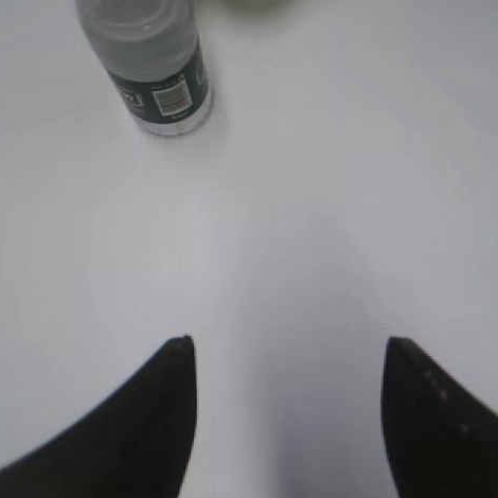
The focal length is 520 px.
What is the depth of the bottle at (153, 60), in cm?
29.6
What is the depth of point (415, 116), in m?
0.377
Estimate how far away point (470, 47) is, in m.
0.389
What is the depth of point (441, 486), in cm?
8.3
